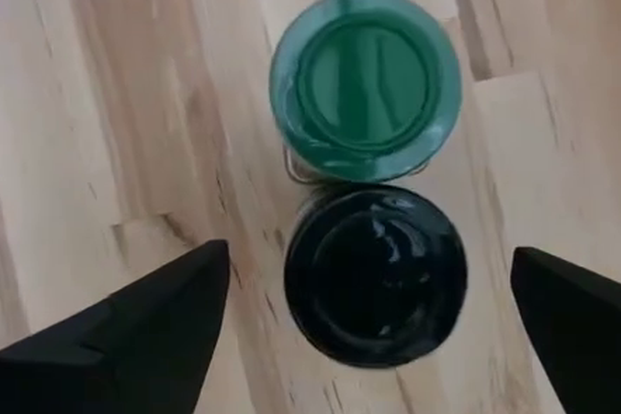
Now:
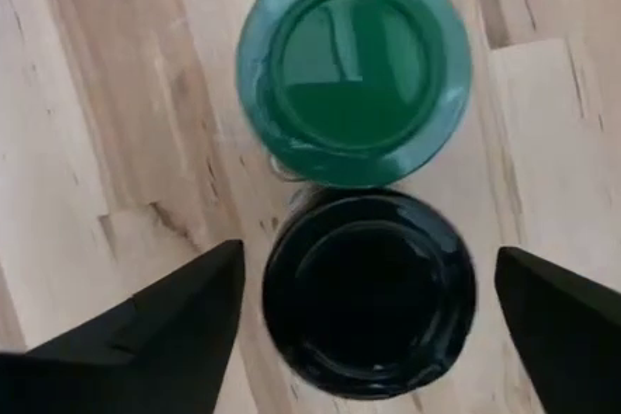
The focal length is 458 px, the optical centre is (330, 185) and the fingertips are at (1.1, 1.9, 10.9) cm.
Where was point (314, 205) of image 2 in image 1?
[324, 202]
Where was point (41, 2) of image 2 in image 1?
[71, 29]
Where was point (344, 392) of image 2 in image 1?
[351, 360]
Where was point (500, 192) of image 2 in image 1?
[484, 204]
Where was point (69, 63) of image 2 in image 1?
[93, 85]
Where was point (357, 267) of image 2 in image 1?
[366, 246]
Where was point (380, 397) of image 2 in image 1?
[380, 366]
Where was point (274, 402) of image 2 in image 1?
[273, 408]
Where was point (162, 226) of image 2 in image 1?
[173, 237]
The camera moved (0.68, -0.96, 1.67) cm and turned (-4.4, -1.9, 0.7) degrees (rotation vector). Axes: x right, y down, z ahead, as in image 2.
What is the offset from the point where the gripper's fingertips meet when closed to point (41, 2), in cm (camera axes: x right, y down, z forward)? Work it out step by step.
In image 1: (71, 29)
Lens distortion: small
Corrected for the turn = (71, 29) rotated by (4.4, 1.9, -0.7) degrees = (81, -5)
Shift in x = 81 − 41 = 40 px
Pixels from centre = 81 − 330 = -249 px
Depth = (focal length × move right − pixels from centre × move ahead) ÷ shift = (458 × 0.68 − (-249) × 1.67) ÷ 40 = (311.44 − (-415.83)) ÷ 40 = 727.27 ÷ 40 = 18.2 cm
Right of the camera ≈ -11.6 cm
Down from the camera ≈ -7.4 cm
Offset = (right, down, depth) − fingertips = (-11.6, -7.4, 18.2) − (1.1, 1.9, 10.9) = (-12.7, -9.3, 7.3) cm
Between the fingers? no
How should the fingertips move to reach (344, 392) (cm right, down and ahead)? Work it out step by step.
In image 1: (351, 360)
Lens distortion: small
Corrected for the turn = (351, 360) rotated by (4.4, 1.9, -0.7) degrees = (367, 321)
Shift in y = 321 − 392 = -71 px
Pixels from centre = 321 − 185 = 136 px
Depth = (focal length × move down − pixels from centre × move ahead) ÷ shift = (458 × (-0.96) − 136 × 1.67) ÷ (-71) = (-439.68 − 227.12) ÷ (-71) = -666.8 ÷ (-71) = 9.4 cm
Right of the camera = (x − centre x) × depth ÷ focal length = (344 − 330) × 9.4 ÷ 458 = 0.3 cm
Down from the camera = (y − centre y) × depth ÷ focal length = (392 − 185) × 9.4 ÷ 458 = 4.2 cm
Offset = (right, down, depth) − fingertips = (0.3, 4.2, 9.4) − (1.1, 1.9, 10.9) = (-0.8, 2.3, -1.5) cm
Between the fingers? maybe
